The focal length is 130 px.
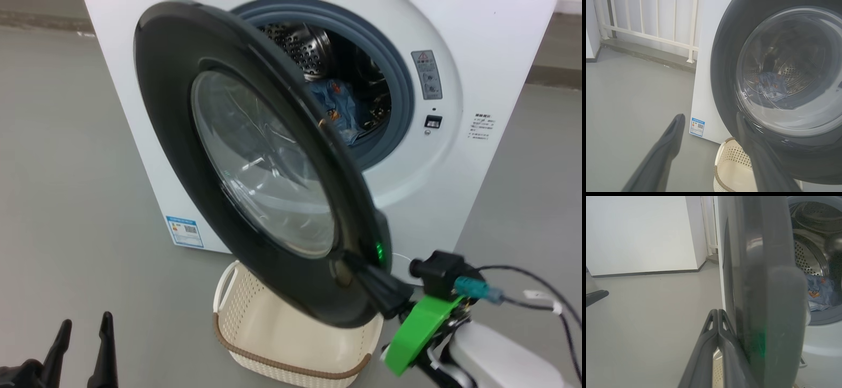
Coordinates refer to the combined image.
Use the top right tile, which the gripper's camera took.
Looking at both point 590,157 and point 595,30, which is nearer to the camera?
point 590,157

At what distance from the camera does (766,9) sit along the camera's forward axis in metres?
0.361

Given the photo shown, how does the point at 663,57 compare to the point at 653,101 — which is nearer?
the point at 653,101

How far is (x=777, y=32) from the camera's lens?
16.29 inches

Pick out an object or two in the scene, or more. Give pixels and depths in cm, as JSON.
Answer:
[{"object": "white railing", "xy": [657, 21], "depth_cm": 129.3}]

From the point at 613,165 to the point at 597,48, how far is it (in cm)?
144.5

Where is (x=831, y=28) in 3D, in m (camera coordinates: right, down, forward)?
(0.331, -0.191, 0.354)

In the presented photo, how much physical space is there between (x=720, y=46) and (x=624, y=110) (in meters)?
0.740

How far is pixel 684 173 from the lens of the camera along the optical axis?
0.542 metres

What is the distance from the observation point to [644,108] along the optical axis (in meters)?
0.846

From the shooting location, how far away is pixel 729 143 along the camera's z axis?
56.3 cm

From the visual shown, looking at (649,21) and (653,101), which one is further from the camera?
(649,21)

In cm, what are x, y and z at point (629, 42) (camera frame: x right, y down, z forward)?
(-104.1, -66.0, 160.6)

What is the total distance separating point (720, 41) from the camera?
40.9 cm

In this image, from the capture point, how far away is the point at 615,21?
4.606 ft

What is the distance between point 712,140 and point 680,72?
3.133 feet

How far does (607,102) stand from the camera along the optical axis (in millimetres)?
833

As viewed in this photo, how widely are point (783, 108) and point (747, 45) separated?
0.284 metres
